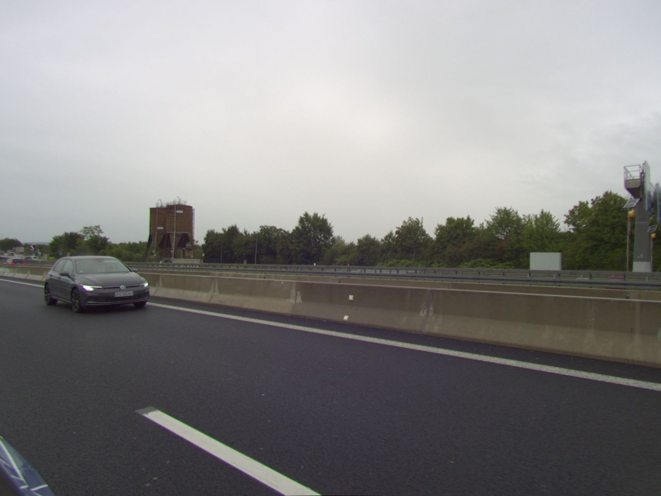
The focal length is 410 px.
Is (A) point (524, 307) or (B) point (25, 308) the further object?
(B) point (25, 308)

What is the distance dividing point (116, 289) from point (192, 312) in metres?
3.04

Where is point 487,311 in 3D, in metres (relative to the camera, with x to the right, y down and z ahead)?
(2.57, 1.00, 6.73)

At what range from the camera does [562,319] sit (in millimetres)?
6015

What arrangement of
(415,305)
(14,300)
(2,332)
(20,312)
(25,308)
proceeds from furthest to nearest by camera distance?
(14,300) > (25,308) > (20,312) > (2,332) > (415,305)

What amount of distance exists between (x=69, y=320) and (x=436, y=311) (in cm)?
824

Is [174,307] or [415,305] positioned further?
[174,307]

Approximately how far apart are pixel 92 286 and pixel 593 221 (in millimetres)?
61914

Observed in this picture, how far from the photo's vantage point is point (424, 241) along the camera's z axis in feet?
195

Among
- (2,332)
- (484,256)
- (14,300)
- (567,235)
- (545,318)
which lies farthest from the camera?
(484,256)

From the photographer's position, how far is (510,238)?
6803 cm

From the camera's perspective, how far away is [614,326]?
5.60 meters

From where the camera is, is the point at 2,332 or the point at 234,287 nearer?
the point at 2,332

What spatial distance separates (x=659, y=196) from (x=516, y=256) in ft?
103

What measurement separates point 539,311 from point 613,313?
36.7 inches

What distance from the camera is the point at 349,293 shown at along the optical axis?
8715 mm

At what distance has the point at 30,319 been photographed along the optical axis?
9914 mm

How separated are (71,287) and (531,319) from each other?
37.9ft

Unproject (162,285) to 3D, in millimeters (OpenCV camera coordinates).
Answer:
(-5776, 1252, 14236)

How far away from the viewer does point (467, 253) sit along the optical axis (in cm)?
7515

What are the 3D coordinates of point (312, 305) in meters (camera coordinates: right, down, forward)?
(-0.41, 1.27, 9.38)

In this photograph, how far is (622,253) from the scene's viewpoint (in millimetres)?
53220

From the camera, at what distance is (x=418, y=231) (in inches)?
2353
